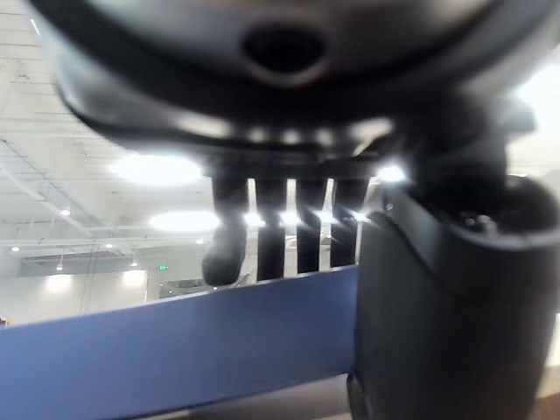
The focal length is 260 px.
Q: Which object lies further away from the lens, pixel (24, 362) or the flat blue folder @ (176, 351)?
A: flat blue folder @ (176, 351)
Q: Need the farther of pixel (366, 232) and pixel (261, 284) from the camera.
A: pixel (261, 284)
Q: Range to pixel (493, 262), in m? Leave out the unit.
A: 0.045
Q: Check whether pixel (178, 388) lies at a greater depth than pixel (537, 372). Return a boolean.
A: true
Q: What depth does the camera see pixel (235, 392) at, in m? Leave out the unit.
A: 0.079
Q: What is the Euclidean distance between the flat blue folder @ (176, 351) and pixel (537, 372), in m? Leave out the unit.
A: 0.089
